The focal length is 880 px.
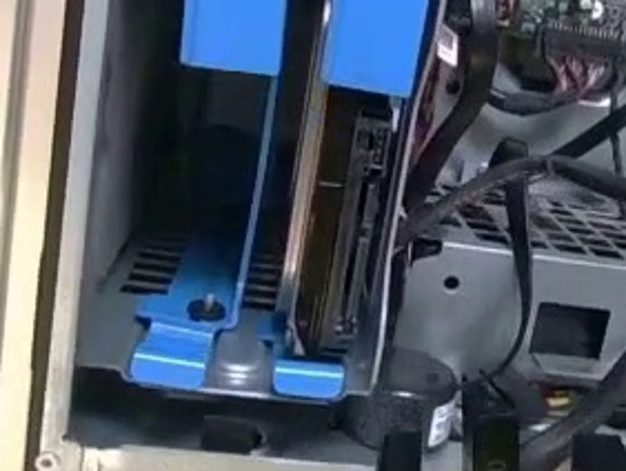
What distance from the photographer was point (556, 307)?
270 mm

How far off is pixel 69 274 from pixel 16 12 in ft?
0.596

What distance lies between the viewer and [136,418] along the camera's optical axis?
0.674ft

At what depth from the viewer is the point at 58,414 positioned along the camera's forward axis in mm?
197

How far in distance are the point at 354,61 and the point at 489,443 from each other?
0.084 metres

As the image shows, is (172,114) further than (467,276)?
Yes

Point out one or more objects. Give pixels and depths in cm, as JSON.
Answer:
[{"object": "disk", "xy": [369, 34], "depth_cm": 18.7}]

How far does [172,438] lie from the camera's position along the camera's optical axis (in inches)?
7.97

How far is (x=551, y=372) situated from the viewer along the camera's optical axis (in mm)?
263

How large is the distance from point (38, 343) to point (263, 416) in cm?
5.5

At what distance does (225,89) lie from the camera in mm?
329

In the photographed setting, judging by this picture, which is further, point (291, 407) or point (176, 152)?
point (176, 152)

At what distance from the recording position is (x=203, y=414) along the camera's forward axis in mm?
211

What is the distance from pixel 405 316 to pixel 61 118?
0.125m

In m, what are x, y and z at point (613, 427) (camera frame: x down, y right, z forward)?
(0.056, 0.088, 0.252)

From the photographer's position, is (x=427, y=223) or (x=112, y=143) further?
(x=427, y=223)

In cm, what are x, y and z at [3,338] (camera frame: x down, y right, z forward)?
(4.1, -12.2, 36.8)

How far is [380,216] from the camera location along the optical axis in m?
0.208
